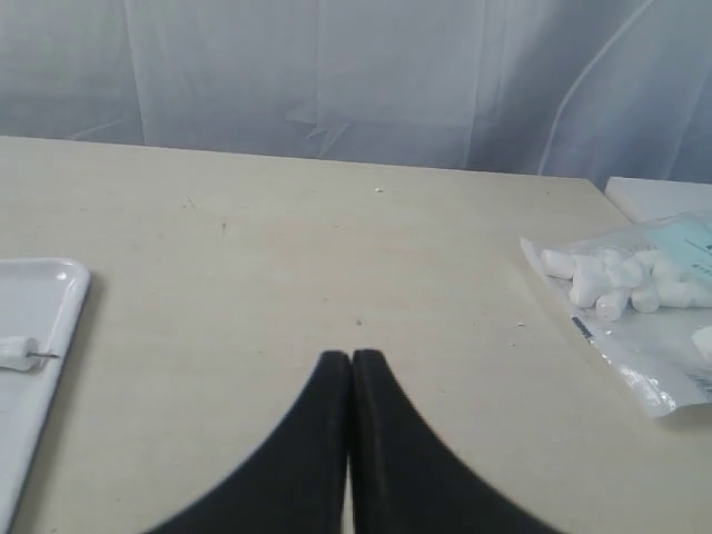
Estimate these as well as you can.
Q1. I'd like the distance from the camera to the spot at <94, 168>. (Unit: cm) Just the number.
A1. 60.7

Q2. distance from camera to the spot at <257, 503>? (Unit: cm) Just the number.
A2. 6.4

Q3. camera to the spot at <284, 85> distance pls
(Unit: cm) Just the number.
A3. 72.9

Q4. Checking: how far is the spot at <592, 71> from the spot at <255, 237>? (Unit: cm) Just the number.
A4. 48.9

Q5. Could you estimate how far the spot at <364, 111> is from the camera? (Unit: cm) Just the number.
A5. 74.3

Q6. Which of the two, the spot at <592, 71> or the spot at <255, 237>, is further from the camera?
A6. spot at <592, 71>

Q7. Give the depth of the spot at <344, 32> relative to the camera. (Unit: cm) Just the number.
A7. 69.1

